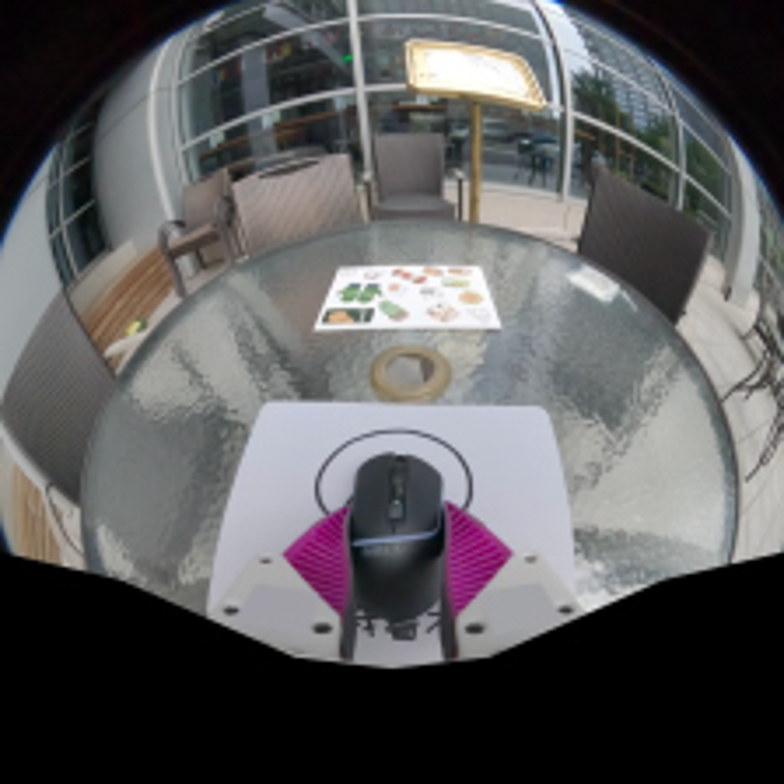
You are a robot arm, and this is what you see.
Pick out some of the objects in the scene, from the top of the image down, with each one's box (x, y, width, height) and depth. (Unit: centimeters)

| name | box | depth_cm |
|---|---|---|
| brown wicker chair | [374, 133, 88, 87] | 181.4 |
| brown wicker chair | [234, 154, 130, 102] | 99.8 |
| brown wicker chair | [158, 168, 80, 130] | 198.2 |
| white sheet with pictures | [315, 266, 185, 66] | 39.0 |
| beige ring | [371, 346, 81, 56] | 27.4 |
| white board | [206, 402, 368, 263] | 23.8 |

